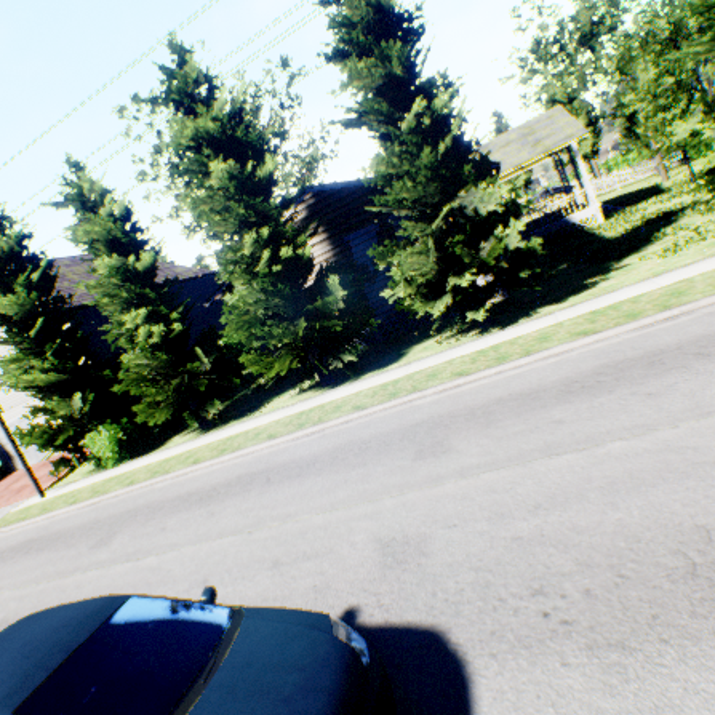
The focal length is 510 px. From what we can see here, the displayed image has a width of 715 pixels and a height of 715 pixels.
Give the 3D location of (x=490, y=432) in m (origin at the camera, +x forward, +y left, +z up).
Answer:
(8.49, -2.12, -1.21)

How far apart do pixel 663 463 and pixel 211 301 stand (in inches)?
732

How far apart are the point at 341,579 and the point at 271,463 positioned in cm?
596

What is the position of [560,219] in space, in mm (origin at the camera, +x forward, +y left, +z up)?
(26988, -10299, 7073)

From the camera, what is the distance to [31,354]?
762 inches

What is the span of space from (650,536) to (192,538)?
24.7ft

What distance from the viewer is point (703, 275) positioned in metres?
11.4

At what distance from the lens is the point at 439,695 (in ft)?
13.5

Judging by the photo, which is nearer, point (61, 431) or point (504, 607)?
point (504, 607)

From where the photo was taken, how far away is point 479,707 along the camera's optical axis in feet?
12.8

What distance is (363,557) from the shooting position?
6.47 m

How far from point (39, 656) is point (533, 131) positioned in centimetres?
3134

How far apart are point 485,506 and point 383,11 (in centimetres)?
1301

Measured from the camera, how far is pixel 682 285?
1138 cm

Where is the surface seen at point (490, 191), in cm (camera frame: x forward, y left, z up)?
(1371, -344, 439)

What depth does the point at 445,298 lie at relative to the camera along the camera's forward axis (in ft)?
48.4

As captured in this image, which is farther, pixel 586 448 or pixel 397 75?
pixel 397 75

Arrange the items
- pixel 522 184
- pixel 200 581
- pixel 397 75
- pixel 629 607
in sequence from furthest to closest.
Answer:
1. pixel 522 184
2. pixel 397 75
3. pixel 200 581
4. pixel 629 607

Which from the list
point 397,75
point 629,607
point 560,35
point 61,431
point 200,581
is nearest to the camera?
point 629,607

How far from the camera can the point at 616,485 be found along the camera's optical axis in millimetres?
5809

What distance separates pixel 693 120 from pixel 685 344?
27.0 feet

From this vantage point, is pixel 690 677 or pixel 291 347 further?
pixel 291 347

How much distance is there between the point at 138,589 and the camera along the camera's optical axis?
824 cm
